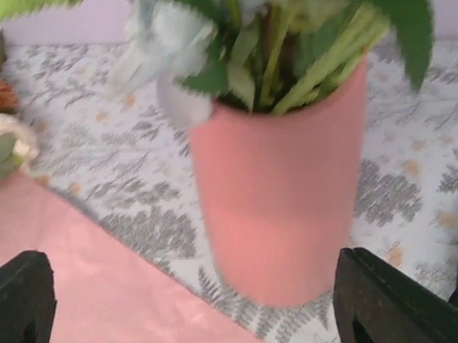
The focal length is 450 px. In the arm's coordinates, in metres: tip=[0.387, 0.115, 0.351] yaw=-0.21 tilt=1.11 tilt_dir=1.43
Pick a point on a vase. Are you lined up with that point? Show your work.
Vase: pixel (275, 161)
Spot straight below the gripper: below the picture
Gap right in the picture ~ 0.022 m
Gap up in the picture ~ 0.079 m
Picture right, in the arm's axes = (cos(yaw), sin(yaw)) = (cos(-0.21), sin(-0.21)) = (0.978, -0.208)
Picture up, in the arm's axes = (-sin(yaw), cos(yaw)) = (0.208, 0.978)
Move = gap right * picture right + gap up * picture up = 0.022 * (0.978, -0.208) + 0.079 * (0.208, 0.978) = (0.038, 0.073) m
Target = tip + move = (0.387, 0.115) + (0.038, 0.073) = (0.425, 0.188) m
Distance to move = sqrt(0.038**2 + 0.073**2) = 0.082 m
Lined up (within 0.02 m)? 0.082 >= 0.02, so no
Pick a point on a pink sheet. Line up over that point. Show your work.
Pink sheet: pixel (131, 317)
Spot straight below the gripper: below the picture
Gap right in the picture ~ -0.118 m
Gap up in the picture ~ 0.072 m
Picture right, in the arm's axes = (cos(yaw), sin(yaw)) = (cos(-0.21), sin(-0.21)) = (0.978, -0.208)
Picture up, in the arm's axes = (-sin(yaw), cos(yaw)) = (0.208, 0.978)
Move = gap right * picture right + gap up * picture up = -0.118 * (0.978, -0.208) + 0.072 * (0.208, 0.978) = (-0.100, 0.095) m
Target = tip + move = (0.387, 0.115) + (-0.100, 0.095) = (0.287, 0.210) m
Distance to move = sqrt((-0.100)**2 + 0.095**2) = 0.138 m
Lined up already (within 0.02 m)? 0.138 >= 0.02, so no
